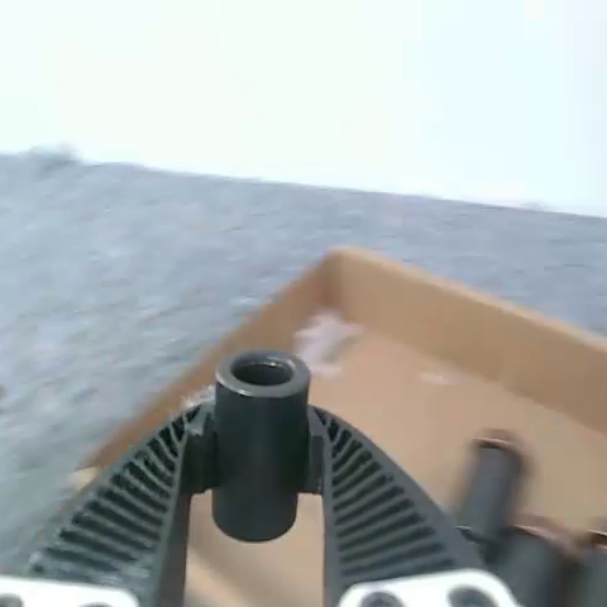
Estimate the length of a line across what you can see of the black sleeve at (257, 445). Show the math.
Physical size: about 1.8 cm
Opposite edges: (215, 445), (307, 447)
Size in pixels = sqrt((307 - 215)^2 + (447 - 445)^2) = 92 px
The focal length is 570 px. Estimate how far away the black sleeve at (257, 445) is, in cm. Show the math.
Distance = focal length * physical size / size in pixels = 570 * 1.8 / 92 = 11.2 cm
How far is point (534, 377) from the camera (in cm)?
22.9
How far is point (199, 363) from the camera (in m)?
0.211
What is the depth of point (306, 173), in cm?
42.2
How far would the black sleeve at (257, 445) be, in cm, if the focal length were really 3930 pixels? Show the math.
Distance = focal length * physical size / size in pixels = 3930 * 1.8 / 92 = 76.9 cm
